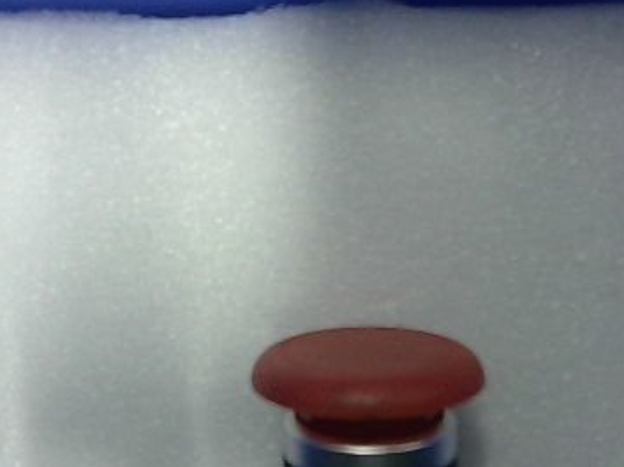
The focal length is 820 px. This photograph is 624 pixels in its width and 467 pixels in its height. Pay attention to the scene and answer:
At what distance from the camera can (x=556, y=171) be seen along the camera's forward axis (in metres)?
0.153

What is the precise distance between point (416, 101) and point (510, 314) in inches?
1.74

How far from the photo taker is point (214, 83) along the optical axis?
0.155 meters

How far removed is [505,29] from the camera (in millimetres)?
152

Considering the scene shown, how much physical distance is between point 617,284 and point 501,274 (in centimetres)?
2.2

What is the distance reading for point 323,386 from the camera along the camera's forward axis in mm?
126

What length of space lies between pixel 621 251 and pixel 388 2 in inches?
2.52

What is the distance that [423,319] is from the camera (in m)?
0.156

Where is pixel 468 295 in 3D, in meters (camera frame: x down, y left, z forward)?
(0.012, -0.030, 0.155)

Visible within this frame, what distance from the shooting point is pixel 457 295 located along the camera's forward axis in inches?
6.13

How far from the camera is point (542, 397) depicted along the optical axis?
156mm

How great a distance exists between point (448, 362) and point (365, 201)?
3.6 centimetres

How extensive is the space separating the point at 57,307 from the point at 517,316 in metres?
0.089

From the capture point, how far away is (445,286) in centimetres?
15.6

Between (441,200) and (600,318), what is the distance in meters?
0.038

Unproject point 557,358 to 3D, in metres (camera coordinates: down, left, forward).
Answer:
(0.024, -0.047, 0.155)

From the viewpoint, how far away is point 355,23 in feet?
0.503

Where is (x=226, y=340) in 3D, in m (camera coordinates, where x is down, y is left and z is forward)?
(0.021, 0.017, 0.158)
